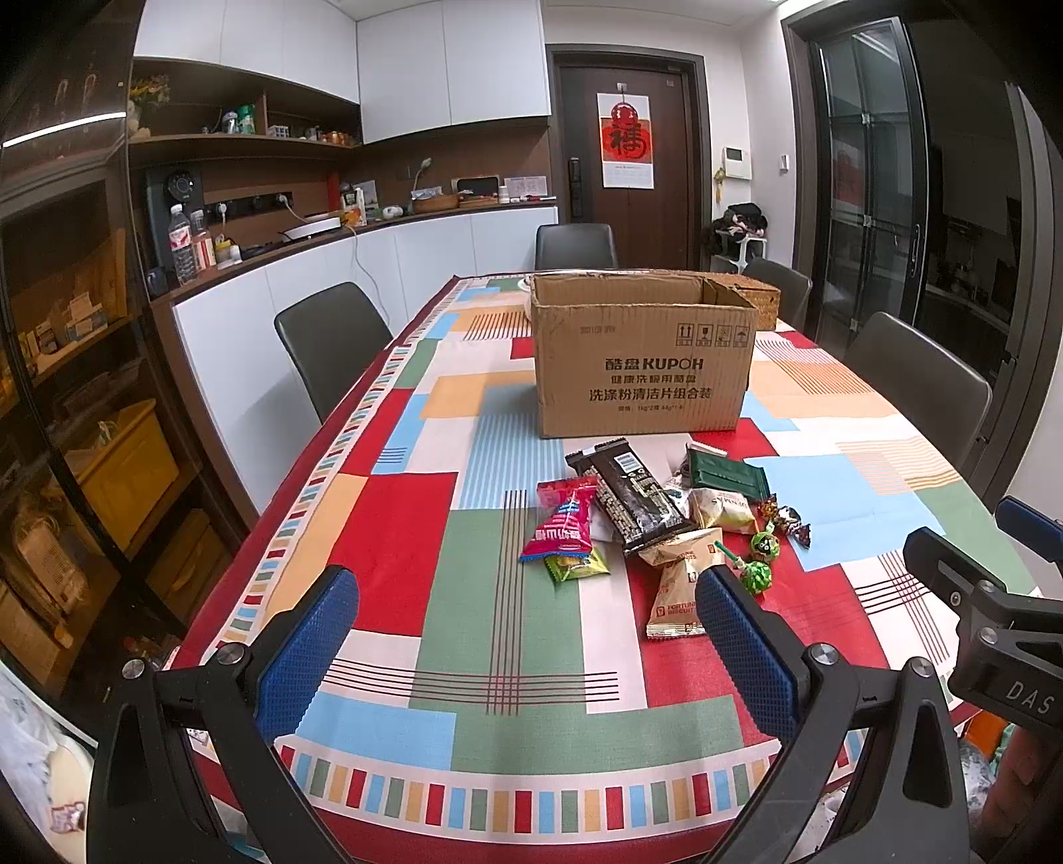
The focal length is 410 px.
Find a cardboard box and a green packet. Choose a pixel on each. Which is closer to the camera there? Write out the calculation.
Cardboard box: at (622, 343), depth ≈ 37.3 cm
Green packet: at (566, 568), depth ≈ 28.5 cm
Comparison: 28.5 < 37.3
Closer: green packet
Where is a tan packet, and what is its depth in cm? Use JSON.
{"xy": [688, 553], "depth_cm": 25.3}
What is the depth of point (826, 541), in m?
0.284
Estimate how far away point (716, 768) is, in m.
0.160
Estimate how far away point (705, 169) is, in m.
1.869
